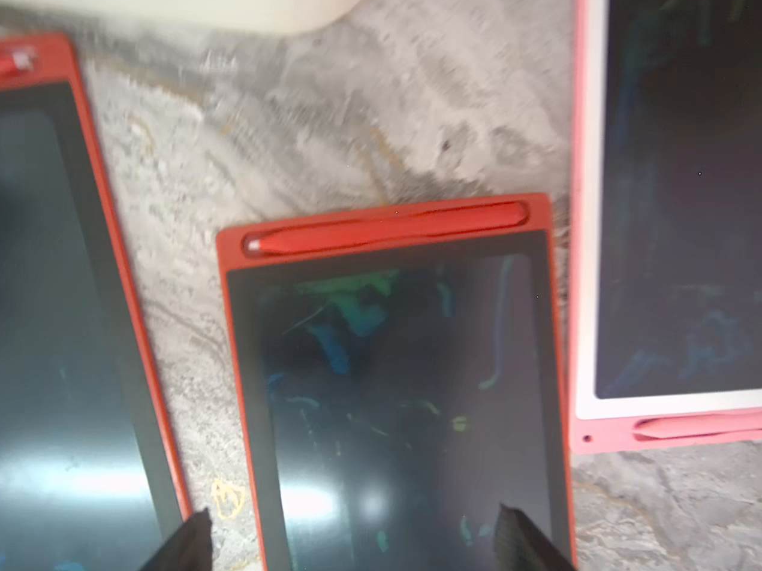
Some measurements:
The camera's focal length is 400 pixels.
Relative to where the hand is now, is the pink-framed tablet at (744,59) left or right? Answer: right
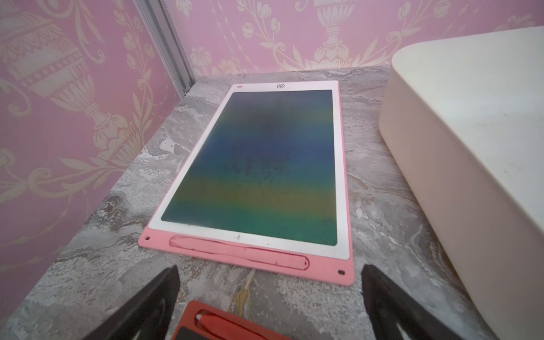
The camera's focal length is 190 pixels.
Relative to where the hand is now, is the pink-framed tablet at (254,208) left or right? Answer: left
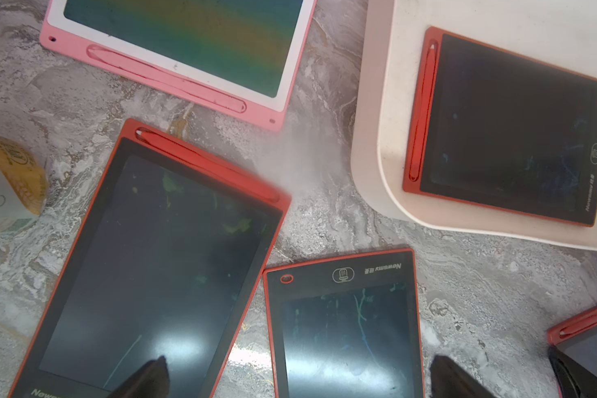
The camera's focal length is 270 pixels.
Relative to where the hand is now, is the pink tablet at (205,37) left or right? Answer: left
